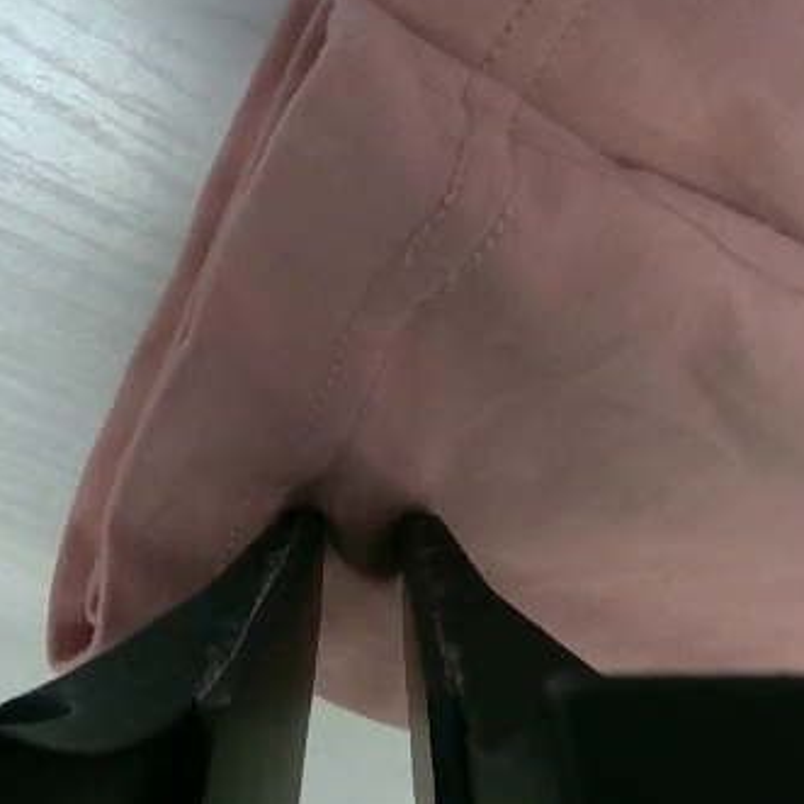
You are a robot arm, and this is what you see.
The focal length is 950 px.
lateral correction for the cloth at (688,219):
Right
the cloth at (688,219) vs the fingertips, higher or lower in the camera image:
Higher
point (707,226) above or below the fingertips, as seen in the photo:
Above
